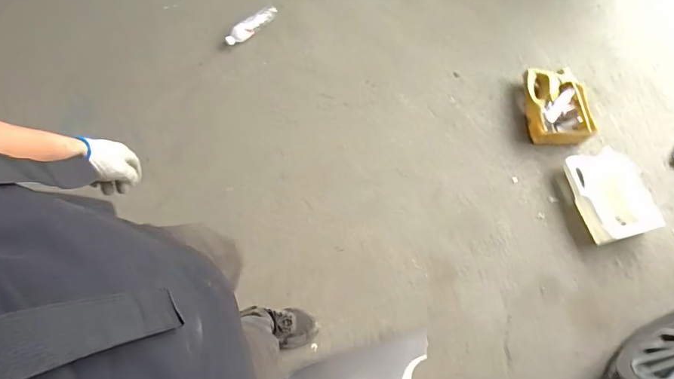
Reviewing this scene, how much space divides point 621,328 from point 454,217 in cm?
60.0

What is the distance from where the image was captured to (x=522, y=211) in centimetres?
148.5

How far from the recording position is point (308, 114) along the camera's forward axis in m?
1.60

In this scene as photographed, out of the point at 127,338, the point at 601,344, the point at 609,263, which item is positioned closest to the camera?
the point at 127,338

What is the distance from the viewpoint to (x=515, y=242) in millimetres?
1443

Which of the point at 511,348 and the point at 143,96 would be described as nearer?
the point at 511,348

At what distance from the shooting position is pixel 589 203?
1.48 m

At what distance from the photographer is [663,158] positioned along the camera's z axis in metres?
1.62

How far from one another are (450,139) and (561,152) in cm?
41.2

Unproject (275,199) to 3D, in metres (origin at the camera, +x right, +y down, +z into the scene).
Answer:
(-0.217, 0.033, 1.484)

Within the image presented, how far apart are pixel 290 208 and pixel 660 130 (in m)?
1.46

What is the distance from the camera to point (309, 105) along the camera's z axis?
1.61 m

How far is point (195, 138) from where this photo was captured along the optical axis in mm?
1565

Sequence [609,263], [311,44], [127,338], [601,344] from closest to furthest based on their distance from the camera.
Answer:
[127,338] < [601,344] < [609,263] < [311,44]

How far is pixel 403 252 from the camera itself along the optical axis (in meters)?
1.45

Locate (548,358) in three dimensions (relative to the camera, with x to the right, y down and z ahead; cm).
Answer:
(63.8, 50.9, 131.6)

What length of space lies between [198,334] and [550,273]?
1317 millimetres

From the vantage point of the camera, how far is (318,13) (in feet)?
5.91

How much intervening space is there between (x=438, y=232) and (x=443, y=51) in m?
0.75

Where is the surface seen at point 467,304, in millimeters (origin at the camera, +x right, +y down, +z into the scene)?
(421, 369, 1397)

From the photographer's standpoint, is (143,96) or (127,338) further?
(143,96)

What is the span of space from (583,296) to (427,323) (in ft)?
1.69
